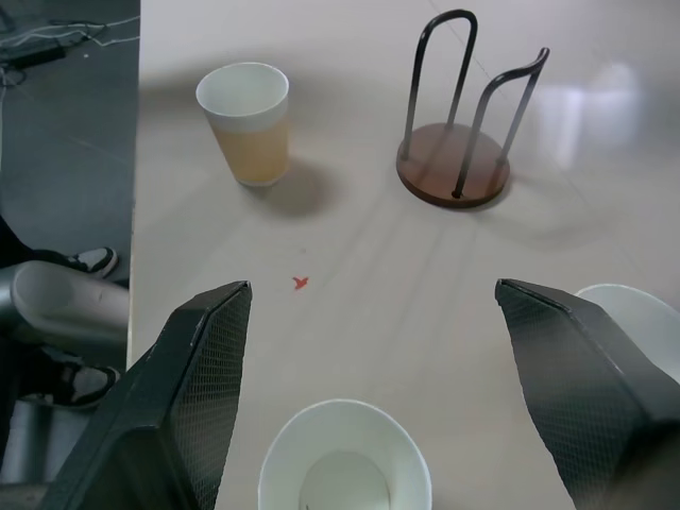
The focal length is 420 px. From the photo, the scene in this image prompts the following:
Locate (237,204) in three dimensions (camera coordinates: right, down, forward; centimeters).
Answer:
(-8.7, -4.6, 36.9)

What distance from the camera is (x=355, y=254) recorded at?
33.7 cm

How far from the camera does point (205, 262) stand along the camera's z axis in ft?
1.097

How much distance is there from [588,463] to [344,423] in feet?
0.529

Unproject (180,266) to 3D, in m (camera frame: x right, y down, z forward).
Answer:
(-0.125, 0.007, 0.334)

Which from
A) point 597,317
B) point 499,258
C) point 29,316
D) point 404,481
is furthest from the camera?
point 29,316

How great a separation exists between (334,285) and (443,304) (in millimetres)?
82

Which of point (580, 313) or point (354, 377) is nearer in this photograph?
point (580, 313)

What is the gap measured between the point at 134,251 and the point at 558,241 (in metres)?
0.348

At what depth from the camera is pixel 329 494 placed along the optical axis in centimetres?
24.1

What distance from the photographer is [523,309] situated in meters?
0.091

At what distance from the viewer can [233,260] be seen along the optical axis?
1.100 feet

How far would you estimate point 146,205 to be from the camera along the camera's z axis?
1.224 feet

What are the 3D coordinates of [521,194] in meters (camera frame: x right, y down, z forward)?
(0.163, -0.055, 0.370)

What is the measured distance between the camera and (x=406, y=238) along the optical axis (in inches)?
13.58

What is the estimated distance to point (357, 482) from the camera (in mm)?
244

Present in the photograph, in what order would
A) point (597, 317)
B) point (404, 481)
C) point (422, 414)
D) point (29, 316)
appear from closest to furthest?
1. point (597, 317)
2. point (404, 481)
3. point (422, 414)
4. point (29, 316)

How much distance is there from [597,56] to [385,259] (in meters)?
0.387

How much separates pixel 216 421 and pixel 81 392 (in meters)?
1.142

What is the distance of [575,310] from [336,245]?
10.63 inches

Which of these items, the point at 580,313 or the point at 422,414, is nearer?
the point at 580,313

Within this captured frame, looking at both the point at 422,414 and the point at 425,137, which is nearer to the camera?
the point at 422,414

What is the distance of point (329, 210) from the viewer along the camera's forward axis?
36.2 cm
